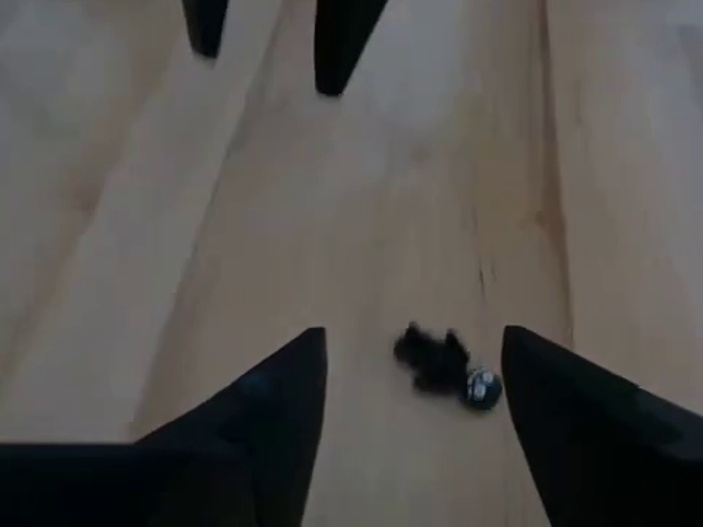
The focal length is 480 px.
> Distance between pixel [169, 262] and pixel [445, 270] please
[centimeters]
10.3 cm
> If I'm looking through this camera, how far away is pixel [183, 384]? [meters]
0.157 m
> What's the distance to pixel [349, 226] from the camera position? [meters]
0.186 m
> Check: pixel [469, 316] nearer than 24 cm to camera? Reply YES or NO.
YES
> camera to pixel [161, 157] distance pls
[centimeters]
20.7 cm
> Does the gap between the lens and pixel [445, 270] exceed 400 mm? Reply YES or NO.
NO
